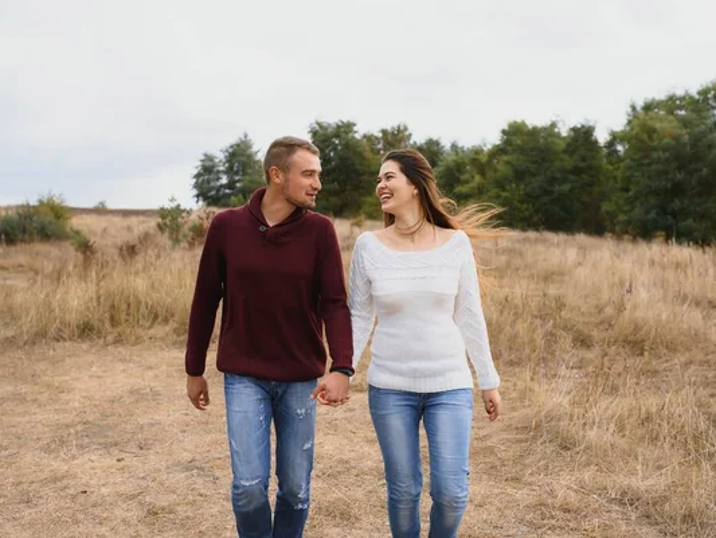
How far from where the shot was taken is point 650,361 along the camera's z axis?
7618 mm

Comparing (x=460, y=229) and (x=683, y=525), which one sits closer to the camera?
(x=460, y=229)

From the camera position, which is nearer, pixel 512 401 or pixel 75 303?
pixel 512 401

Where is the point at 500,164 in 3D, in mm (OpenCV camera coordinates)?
(8827, -6455, 44869)

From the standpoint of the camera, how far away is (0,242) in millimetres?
24591

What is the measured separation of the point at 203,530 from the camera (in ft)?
13.0

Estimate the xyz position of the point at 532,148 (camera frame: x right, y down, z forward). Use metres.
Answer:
(10.51, -7.24, 43.56)

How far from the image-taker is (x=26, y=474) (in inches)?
193

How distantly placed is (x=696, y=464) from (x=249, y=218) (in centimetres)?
345

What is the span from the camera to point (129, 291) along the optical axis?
9702mm

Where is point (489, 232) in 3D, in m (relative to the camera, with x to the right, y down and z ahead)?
(0.63, -0.18, 3.47)

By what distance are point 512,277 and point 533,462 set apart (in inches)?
322

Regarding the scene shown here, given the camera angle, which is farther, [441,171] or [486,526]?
[441,171]

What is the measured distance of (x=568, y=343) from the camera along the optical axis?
315 inches

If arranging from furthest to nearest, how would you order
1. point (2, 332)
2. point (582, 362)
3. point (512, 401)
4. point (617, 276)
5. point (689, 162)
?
point (689, 162) > point (617, 276) > point (2, 332) > point (582, 362) > point (512, 401)

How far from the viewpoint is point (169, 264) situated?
37.2 feet

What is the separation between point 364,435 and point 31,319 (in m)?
5.68

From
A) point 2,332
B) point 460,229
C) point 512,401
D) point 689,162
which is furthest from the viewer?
point 689,162

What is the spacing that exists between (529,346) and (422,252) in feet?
17.5

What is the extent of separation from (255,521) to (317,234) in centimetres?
111

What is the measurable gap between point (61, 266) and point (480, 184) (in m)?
38.3

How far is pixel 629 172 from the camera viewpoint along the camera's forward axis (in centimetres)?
3416

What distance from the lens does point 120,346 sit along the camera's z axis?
8.98 metres
